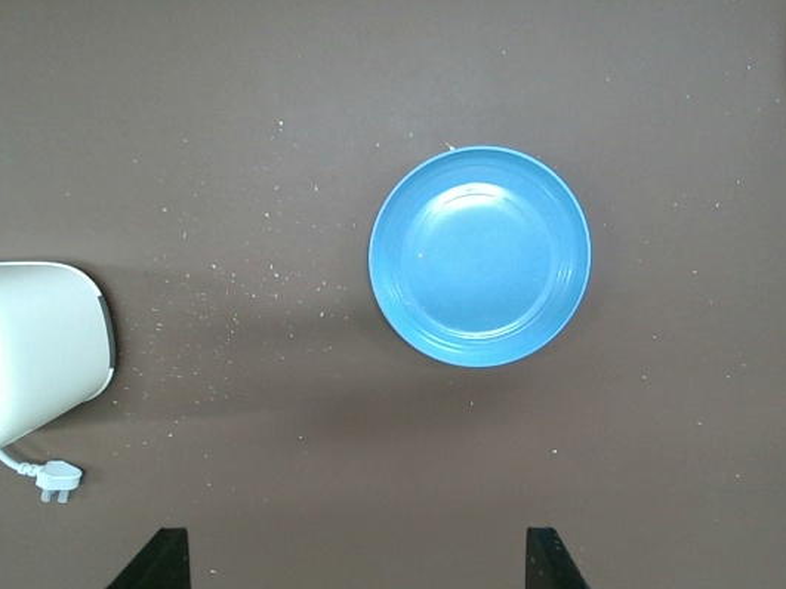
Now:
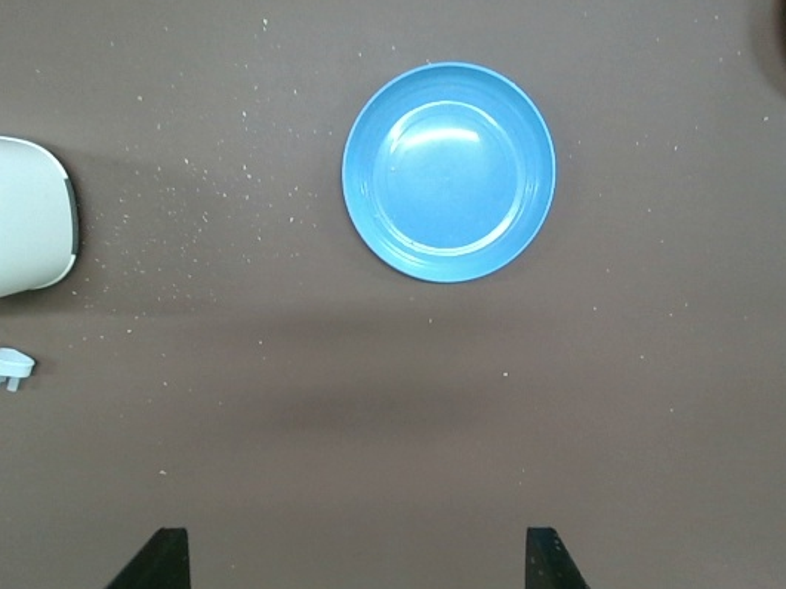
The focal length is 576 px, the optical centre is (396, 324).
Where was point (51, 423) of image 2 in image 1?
[101, 530]
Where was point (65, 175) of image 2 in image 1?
[98, 292]
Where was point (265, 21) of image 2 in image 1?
[281, 122]
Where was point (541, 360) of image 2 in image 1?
[591, 434]
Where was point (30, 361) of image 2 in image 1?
[77, 472]
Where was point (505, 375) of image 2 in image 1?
[555, 452]
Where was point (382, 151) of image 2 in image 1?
[408, 239]
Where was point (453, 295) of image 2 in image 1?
[493, 375]
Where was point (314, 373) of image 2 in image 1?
[357, 464]
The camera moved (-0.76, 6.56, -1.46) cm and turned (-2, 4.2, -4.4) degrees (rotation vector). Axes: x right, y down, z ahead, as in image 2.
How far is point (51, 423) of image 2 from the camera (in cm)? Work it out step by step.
Match in image 1: (101, 530)
Lens distortion: small
Corrected for the turn = (101, 530) rotated by (2, -4.2, 4.4) degrees = (34, 490)
Parallax in y = 490 - 423 = 67 px
Pixels from centre = 490 - 324 = 166 px
Depth = (focal length * move down - pixels from centre * move ahead) / parallax = (576 * 6.56 - 166 * (-1.46)) / 67 = (3778.56 - (-242.36)) / 67 = 4020.92 / 67 = 60.0 cm
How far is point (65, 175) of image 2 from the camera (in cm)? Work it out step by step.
Match in image 1: (98, 292)
Lens distortion: small
Corrected for the turn = (98, 292) rotated by (2, -4.2, 4.4) degrees = (46, 245)
Parallax in y = 245 - 175 = 70 px
Pixels from centre = 245 - 324 = -79 px
Depth = (focal length * move down - pixels from centre * move ahead) / parallax = (576 * 6.56 - (-79) * (-1.46)) / 70 = (3778.56 - 115.34) / 70 = 3663.22 / 70 = 52.3 cm
